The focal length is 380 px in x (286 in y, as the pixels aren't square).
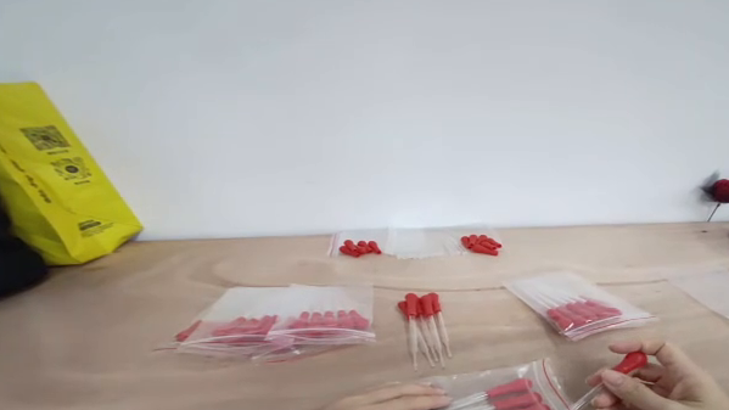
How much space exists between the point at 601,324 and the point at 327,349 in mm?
271

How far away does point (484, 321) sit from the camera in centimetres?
37.3

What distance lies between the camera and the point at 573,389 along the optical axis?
0.26m

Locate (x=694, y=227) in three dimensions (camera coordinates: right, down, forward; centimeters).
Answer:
(57.1, 4.2, 57.2)

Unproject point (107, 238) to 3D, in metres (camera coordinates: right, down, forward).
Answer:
(-0.395, 0.081, 0.711)

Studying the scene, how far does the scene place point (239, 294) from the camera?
47.5 centimetres

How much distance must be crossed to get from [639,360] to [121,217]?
0.78 meters

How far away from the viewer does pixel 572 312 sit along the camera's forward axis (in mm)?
342

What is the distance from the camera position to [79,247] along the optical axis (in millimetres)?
640

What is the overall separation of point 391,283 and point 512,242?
21.9 cm

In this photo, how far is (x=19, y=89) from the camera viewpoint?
2.111 feet

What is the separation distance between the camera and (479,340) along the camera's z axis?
13.58 inches

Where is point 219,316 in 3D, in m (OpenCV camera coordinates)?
(-0.151, 0.159, 0.427)

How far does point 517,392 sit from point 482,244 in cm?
32.3

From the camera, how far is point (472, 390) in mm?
279

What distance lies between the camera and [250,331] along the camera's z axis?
38.2cm
